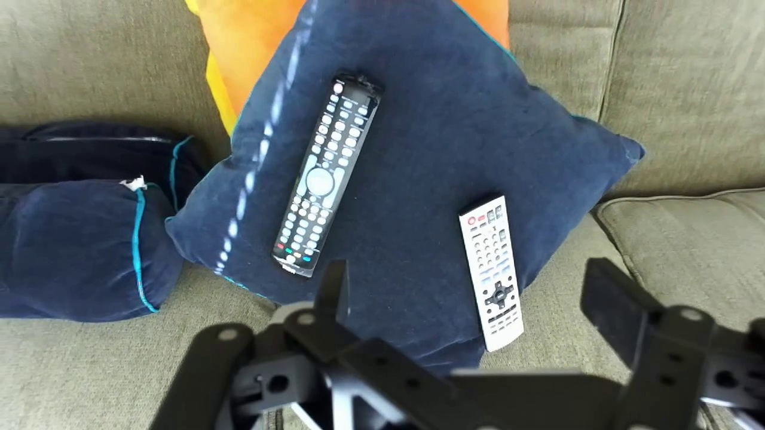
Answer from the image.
- Say the orange pillow at (251,47) is blown rightward. Does it drift toward the edge or the middle of the image?
- the middle
- Between the claim that the grey remote at (492,275) is further left than the black remote at (325,178) and the claim that the black remote at (325,178) is further left than the grey remote at (492,275), which is correct, the first claim or the second claim?
- the second claim
- Hit the orange pillow at (251,47) sideways toward the farthest side edge of the frame. Which way is that, right or left?
- right
- To crop away whatever lies beyond the grey remote at (492,275), on the side opposite the black remote at (325,178), which edge of the image would you trim, right or left?
- right
